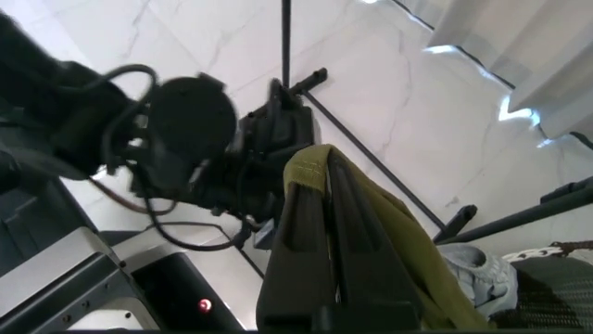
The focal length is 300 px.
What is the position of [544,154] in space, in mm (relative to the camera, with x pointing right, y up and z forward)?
(895, 45, 1060)

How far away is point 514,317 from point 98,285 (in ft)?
3.238

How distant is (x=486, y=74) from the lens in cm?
119.3

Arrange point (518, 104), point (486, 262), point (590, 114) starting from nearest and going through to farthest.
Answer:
1. point (486, 262)
2. point (590, 114)
3. point (518, 104)

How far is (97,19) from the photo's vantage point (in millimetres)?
1239

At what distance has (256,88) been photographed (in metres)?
1.144

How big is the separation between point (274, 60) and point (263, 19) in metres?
0.237

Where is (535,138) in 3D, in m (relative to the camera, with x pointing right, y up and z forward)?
(0.883, 0.104, 1.086)

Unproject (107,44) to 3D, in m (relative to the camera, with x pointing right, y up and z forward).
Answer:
(-0.749, 0.489, 1.186)

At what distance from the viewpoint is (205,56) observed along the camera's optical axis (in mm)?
1201

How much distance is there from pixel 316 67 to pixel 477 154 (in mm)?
680

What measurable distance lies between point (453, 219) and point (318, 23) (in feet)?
3.128

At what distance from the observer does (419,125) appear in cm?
109.7

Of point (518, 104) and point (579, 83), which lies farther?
point (518, 104)

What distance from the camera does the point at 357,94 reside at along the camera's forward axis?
1.148m

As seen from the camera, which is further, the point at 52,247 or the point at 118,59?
the point at 118,59

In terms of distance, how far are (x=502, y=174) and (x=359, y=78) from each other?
2.028 ft

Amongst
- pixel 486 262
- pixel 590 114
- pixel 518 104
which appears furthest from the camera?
pixel 518 104

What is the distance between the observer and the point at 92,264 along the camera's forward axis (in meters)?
0.419

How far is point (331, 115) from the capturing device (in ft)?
3.592

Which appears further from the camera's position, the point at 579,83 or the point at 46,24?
the point at 46,24

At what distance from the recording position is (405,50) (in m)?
1.246

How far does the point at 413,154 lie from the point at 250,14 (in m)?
0.910
